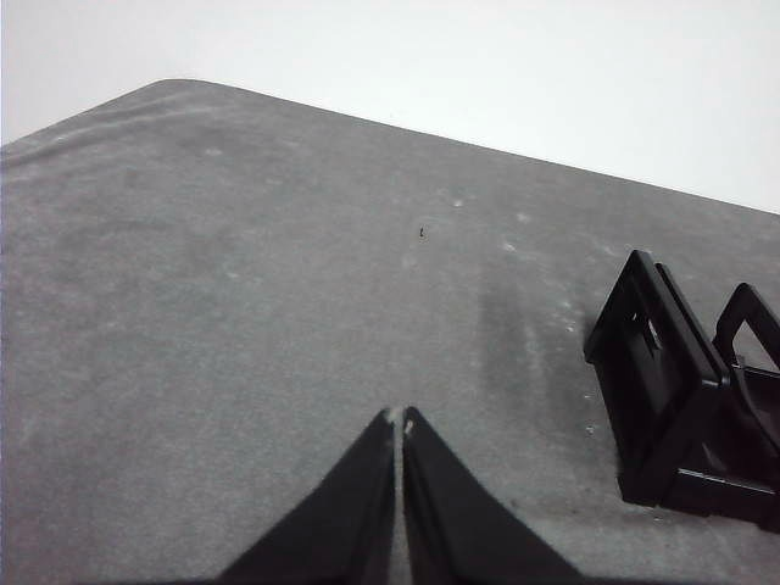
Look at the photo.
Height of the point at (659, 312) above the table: 7.3 centimeters
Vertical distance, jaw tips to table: 11.7 centimeters
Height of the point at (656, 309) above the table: 7.3 centimeters
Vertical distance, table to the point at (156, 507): 0.0 centimeters
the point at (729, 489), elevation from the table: 1.9 centimeters
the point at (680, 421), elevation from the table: 5.5 centimeters
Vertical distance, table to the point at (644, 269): 7.8 centimeters
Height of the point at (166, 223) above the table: 0.0 centimeters
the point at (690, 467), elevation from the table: 2.5 centimeters
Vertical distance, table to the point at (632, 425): 1.8 centimeters
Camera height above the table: 20.7 centimeters
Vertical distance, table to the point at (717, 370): 7.9 centimeters
